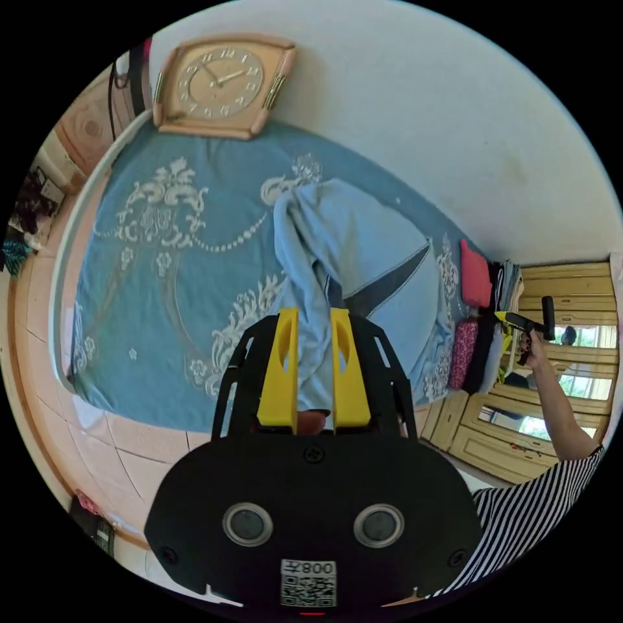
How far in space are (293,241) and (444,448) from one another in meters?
2.461

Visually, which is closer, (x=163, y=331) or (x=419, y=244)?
(x=163, y=331)

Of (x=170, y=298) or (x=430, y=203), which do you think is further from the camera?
(x=430, y=203)

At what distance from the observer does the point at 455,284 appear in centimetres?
82.3

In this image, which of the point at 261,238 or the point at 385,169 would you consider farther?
the point at 385,169

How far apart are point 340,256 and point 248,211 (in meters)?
0.279

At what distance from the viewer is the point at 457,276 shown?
843mm

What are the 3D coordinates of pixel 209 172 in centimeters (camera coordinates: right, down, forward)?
(-28.4, -38.9, 34.6)

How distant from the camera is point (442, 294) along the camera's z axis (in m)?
0.747

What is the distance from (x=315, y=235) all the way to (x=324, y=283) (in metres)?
0.136

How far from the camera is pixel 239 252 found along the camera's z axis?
1.292ft

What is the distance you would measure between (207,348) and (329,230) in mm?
442

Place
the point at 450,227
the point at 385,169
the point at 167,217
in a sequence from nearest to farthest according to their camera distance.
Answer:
the point at 167,217
the point at 385,169
the point at 450,227

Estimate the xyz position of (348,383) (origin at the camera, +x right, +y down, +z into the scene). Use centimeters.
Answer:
(1.5, 2.8, 7.5)

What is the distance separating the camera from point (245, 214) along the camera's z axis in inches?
15.54

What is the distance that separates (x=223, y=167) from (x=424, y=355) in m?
0.981

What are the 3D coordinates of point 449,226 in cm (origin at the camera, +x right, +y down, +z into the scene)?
(79.3, -53.3, 81.8)

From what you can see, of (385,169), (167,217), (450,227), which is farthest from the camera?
(450,227)

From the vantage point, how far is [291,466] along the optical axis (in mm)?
43

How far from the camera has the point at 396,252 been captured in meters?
0.593

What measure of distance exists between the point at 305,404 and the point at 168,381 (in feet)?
1.172

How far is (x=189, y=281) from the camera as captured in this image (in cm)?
34.9

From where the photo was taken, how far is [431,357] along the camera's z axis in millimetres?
713
